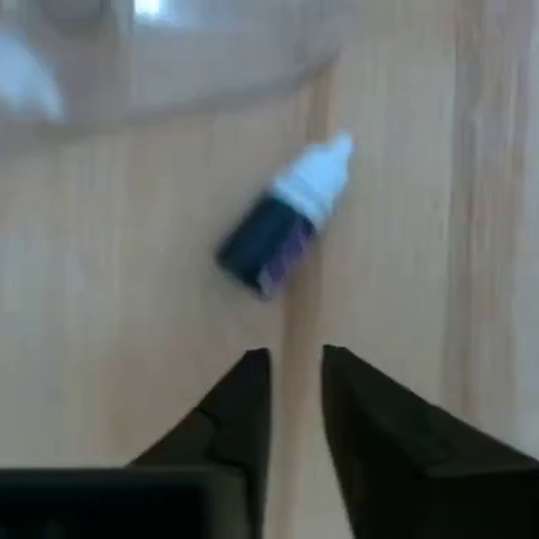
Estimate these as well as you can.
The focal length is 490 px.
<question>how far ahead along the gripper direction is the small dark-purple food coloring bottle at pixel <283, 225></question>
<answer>approximately 2.5 cm</answer>
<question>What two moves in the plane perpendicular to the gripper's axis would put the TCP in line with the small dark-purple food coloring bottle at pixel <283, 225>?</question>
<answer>left by 0.1 cm, then up by 2.4 cm</answer>
